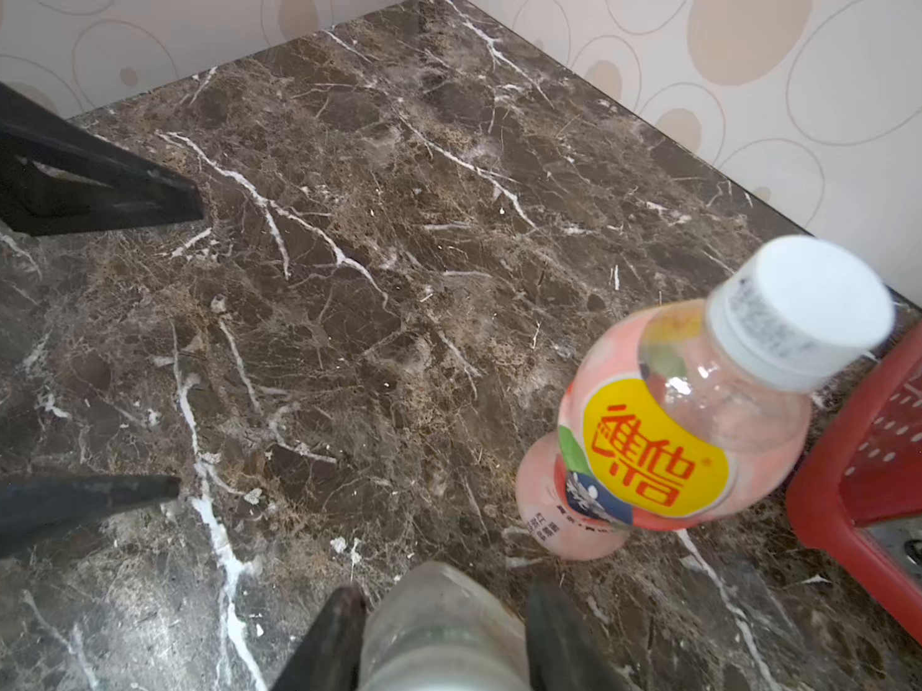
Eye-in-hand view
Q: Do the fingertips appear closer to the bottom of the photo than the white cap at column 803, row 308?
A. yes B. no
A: A
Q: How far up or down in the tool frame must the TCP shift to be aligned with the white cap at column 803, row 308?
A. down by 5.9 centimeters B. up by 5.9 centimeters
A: B
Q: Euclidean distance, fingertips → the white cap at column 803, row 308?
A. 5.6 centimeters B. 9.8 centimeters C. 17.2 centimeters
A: B
